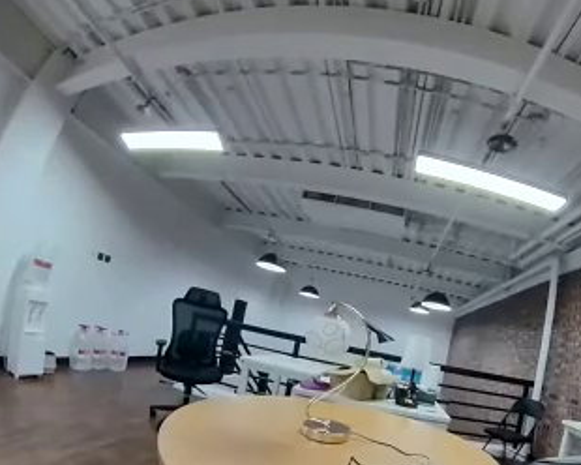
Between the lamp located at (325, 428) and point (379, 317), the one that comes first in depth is the lamp located at (325, 428).
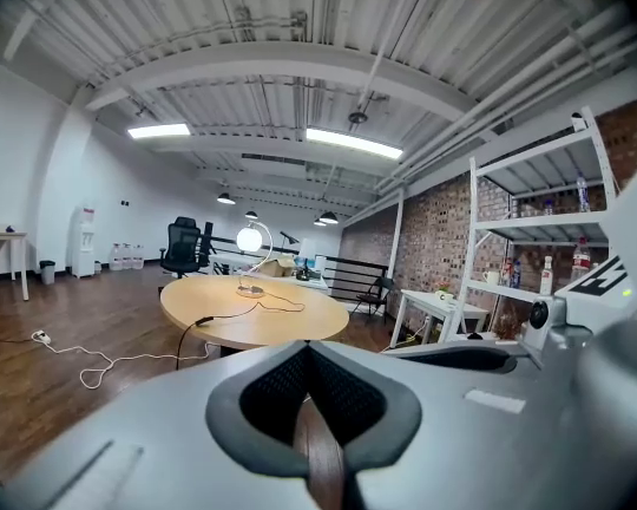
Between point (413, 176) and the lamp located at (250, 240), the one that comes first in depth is the lamp located at (250, 240).
